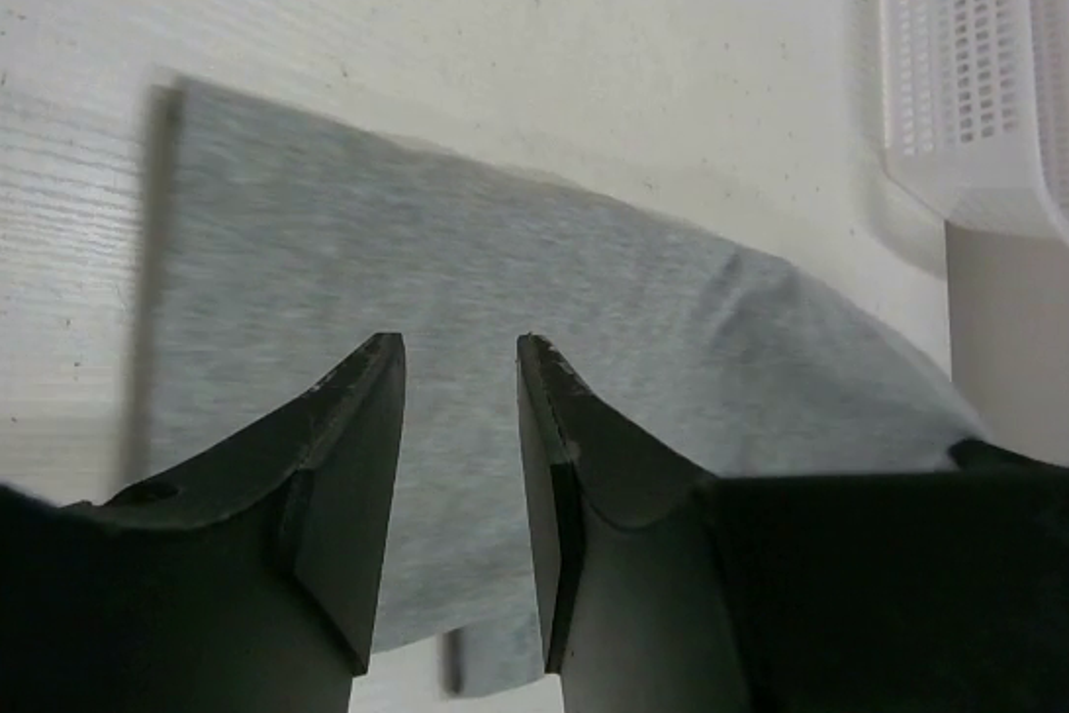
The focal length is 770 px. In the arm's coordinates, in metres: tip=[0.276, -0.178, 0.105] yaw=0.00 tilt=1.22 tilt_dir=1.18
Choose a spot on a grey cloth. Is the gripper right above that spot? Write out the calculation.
Grey cloth: at (320, 236)
Spot straight below the gripper: (232, 368)
Offset right in the image ≈ 0.025 m
Offset up in the image ≈ 0.041 m
Image right, in the arm's axes = (cos(yaw), sin(yaw)) = (cos(0.00), sin(0.00)) = (1.000, 0.000)
Image up, in the arm's axes = (-sin(yaw), cos(yaw)) = (0.000, 1.000)
Move = offset right × image right + offset up × image up = 0.025 × (1.000, 0.000) + 0.041 × (0.000, 1.000) = (0.025, 0.041) m
Target = tip + move = (0.276, -0.178) + (0.025, 0.041) = (0.301, -0.137) m
Length of the move = √(0.025² + 0.041²) = 0.048 m
Lined up (within 0.02 m)? 0.048 ≥ 0.02, so no
